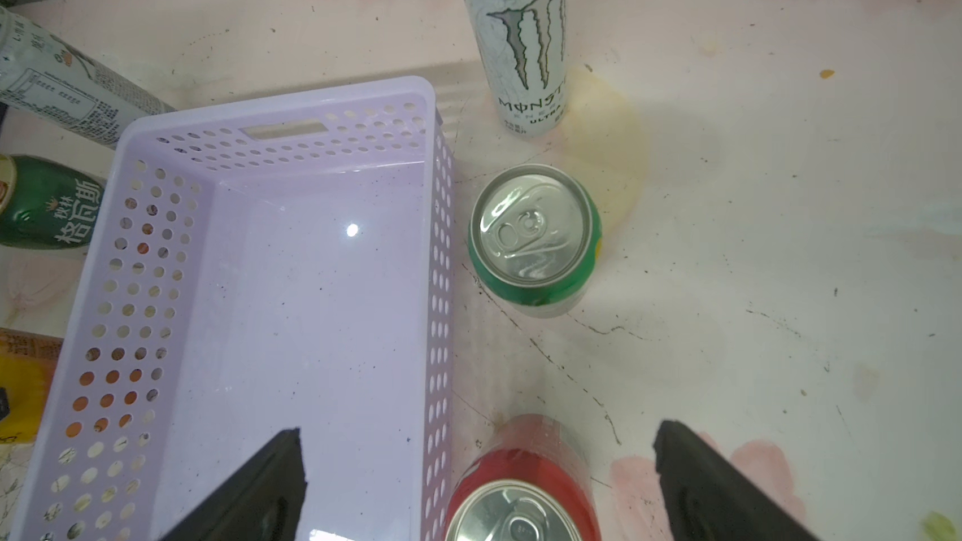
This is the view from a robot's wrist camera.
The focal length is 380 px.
Operator: How much should the hand move in the plane normal to the approach direction to point right at the red can at (x=521, y=533)? Give it in centimeters. Round it.
Robot: Right: 2 cm, down: 7 cm.
Operator: Robot, how far forward along the tool axis is the red can at (x=521, y=533) from your fingertips? Give it in centimeters. Round it.
Robot: 2 cm.
Operator: Give the horizontal offset in the image from the fingertips to the dark green-and-white can at (x=28, y=204). Give it in centimeters. Round it.
Robot: Left: 31 cm.
Operator: In the approach direction, what's the distance between the fingertips and the dark green-and-white can at (x=28, y=204)? Give it in centimeters. Round it.
Robot: 18 cm.
Operator: gripper pushed 5.1 cm where it points... still short of the green can at (x=532, y=236)? (Y/N)
Robot: Y.
